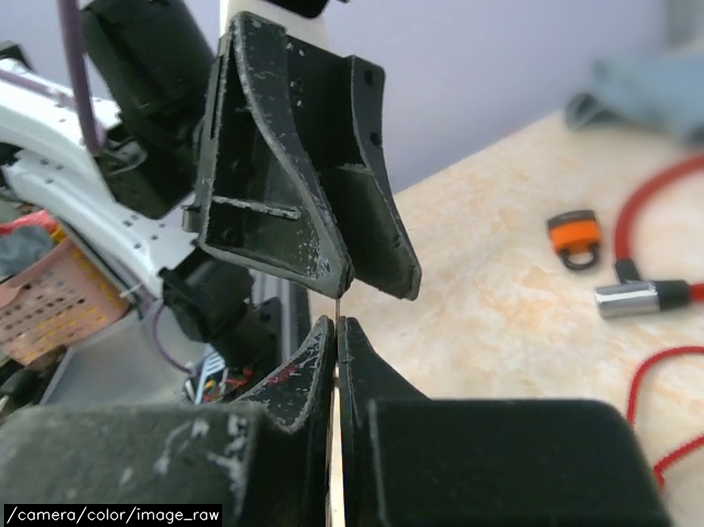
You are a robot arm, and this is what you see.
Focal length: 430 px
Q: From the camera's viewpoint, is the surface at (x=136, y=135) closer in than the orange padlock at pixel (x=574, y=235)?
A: Yes
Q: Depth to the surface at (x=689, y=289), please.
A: 311 millimetres
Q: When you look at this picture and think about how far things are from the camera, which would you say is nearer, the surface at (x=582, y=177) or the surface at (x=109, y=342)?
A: The surface at (x=582, y=177)
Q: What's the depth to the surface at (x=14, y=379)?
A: 696 millimetres
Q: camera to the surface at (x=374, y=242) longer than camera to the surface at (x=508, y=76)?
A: No
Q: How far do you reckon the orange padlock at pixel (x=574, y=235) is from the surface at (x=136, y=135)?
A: 381 millimetres
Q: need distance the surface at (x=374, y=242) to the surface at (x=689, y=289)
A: 277 millimetres
